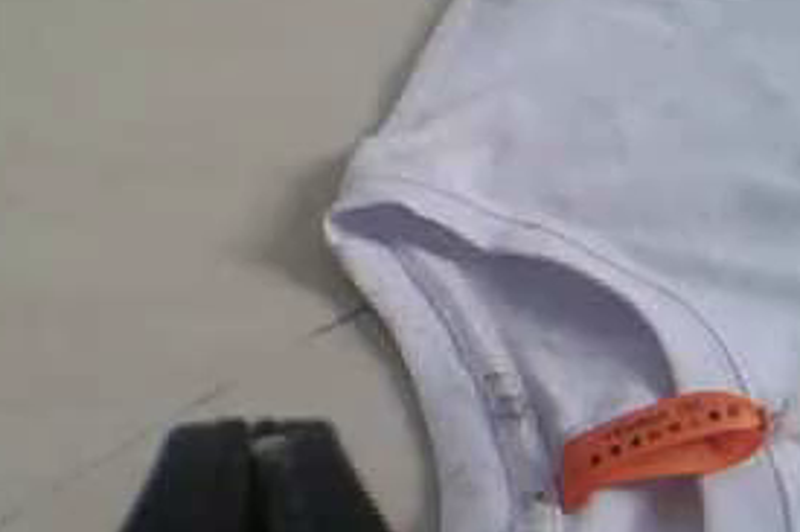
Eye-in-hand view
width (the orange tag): 0.6 in
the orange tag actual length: 1.9 in
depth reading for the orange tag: 12.7 in
